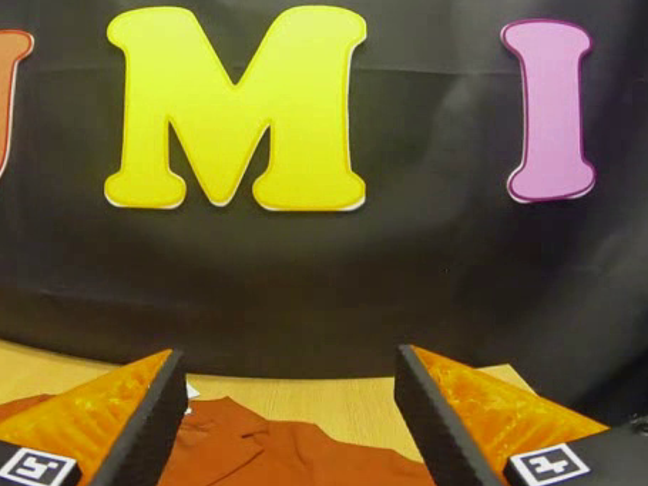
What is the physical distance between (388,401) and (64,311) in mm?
537

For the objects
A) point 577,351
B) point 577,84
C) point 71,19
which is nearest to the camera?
point 71,19

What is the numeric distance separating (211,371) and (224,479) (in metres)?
0.291

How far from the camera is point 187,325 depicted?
69.2 centimetres

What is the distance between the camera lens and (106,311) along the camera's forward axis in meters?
0.664

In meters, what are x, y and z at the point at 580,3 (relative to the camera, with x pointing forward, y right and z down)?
(0.597, 0.460, -0.434)

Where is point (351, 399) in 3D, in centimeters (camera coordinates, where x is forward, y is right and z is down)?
(69.2, 4.5, 28.6)

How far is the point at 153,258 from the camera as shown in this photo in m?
0.622

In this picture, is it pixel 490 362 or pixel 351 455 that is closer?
pixel 351 455

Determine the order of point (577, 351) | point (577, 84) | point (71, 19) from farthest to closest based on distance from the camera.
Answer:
point (577, 351) > point (577, 84) > point (71, 19)

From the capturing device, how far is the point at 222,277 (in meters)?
0.645

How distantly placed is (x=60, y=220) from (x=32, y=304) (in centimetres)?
20.1

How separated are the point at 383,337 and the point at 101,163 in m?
0.528

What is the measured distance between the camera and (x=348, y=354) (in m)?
0.749

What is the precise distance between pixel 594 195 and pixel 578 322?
0.264m

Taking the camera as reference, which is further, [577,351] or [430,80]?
[577,351]

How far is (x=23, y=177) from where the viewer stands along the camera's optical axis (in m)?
0.554

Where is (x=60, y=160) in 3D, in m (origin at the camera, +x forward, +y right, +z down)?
(0.555, -0.369, -0.116)

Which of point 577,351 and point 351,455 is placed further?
point 577,351

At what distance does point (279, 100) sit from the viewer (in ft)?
1.885

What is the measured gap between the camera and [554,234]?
0.690 meters

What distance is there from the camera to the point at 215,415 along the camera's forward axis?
0.612 metres

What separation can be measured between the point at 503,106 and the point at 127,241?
0.595m
